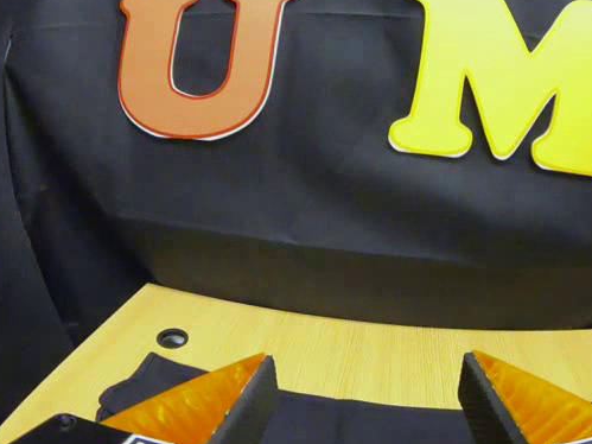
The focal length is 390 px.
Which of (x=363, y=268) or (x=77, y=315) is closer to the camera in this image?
(x=363, y=268)

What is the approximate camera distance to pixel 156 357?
506 millimetres

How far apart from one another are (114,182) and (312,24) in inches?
16.41

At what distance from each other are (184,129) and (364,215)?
0.299m

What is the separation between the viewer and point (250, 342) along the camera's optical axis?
56.9cm

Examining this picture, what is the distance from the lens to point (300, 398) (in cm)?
45.2

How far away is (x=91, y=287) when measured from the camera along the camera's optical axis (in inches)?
28.42

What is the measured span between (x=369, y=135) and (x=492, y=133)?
162 mm

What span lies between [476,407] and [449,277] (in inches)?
18.10

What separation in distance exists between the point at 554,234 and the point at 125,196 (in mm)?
678

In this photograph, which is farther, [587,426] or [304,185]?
[304,185]

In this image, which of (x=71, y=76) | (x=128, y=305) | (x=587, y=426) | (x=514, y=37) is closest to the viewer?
(x=587, y=426)

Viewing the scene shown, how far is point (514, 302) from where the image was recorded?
1.754 feet

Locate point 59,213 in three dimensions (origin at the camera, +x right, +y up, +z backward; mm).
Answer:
(-475, 15, -649)

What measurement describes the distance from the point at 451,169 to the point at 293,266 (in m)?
0.284

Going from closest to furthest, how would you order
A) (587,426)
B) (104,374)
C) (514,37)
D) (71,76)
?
(587,426) < (514,37) < (104,374) < (71,76)

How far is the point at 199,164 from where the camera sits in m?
0.545

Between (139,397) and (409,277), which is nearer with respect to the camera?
(139,397)

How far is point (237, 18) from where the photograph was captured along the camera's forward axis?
0.459 metres

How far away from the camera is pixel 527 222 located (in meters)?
0.464

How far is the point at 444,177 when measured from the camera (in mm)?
465

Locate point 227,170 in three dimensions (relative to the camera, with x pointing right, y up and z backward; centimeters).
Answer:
(-10.1, 8.3, -53.8)

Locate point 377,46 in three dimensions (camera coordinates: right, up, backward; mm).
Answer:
(94, 253, -427)
